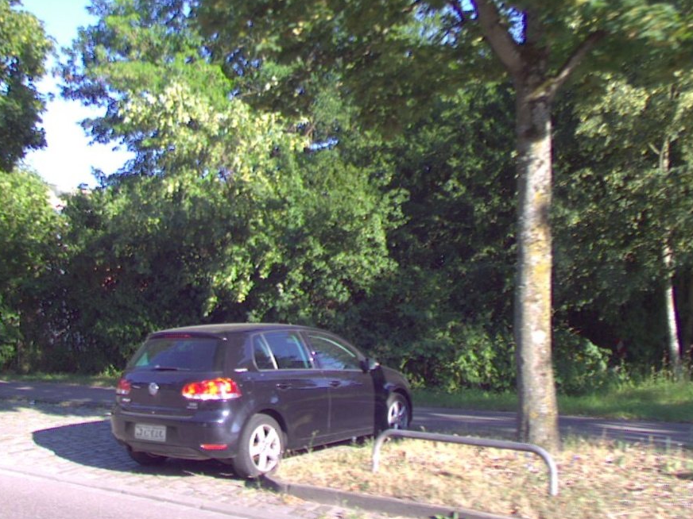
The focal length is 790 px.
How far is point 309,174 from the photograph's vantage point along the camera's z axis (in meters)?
19.7

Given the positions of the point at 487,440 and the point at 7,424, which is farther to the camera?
the point at 7,424

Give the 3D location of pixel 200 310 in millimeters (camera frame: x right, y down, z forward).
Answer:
(-3262, 1100, 17384)

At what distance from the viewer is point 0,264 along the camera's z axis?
22.1 m

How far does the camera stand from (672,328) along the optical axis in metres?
14.9

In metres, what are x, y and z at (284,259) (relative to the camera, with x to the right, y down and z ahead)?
(-1.34, 0.00, 16.59)

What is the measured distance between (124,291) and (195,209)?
13.2ft

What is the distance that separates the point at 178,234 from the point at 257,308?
2443mm

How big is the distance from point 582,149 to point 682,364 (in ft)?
14.4

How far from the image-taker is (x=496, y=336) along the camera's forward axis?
15839 millimetres

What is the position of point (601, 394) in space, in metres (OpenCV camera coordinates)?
(3.97, 2.11, 13.28)

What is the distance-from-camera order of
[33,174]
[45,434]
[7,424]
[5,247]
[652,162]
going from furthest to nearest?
[33,174]
[5,247]
[652,162]
[7,424]
[45,434]

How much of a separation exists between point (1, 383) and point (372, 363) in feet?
46.2

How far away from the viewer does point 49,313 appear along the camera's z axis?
22724mm

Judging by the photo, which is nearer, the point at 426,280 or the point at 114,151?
the point at 426,280

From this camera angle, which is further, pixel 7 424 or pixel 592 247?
pixel 592 247

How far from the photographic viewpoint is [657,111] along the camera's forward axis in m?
13.8

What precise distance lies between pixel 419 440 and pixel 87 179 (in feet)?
74.9

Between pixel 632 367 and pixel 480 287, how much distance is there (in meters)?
4.91

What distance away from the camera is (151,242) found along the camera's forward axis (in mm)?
18978

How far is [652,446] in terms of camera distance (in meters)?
8.50

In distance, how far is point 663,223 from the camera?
13519mm

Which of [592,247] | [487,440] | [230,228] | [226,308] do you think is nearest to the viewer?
[487,440]
